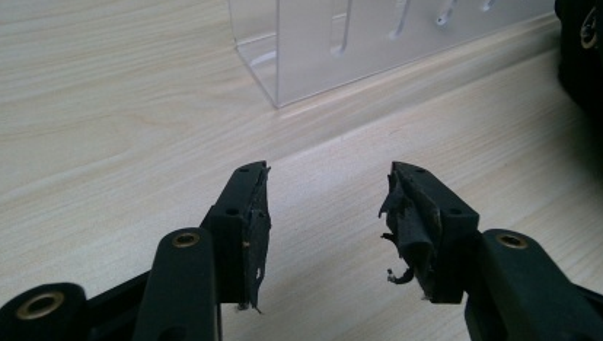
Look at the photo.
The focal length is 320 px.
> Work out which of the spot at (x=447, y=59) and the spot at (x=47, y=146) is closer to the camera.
Pretty sure it's the spot at (x=47, y=146).
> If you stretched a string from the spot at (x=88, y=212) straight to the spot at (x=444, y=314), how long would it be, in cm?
Approximately 16.9 cm.
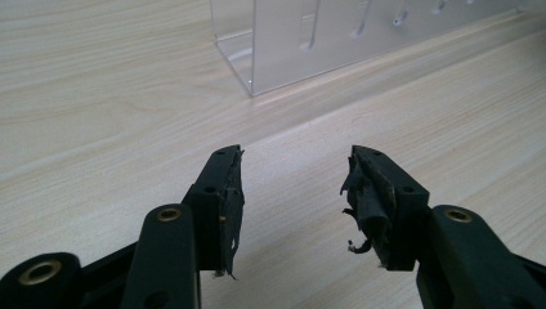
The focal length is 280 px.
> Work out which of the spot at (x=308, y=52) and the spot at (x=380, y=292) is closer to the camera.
Pretty sure it's the spot at (x=380, y=292).
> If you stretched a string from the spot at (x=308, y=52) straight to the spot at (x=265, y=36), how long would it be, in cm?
Approximately 3.8 cm.
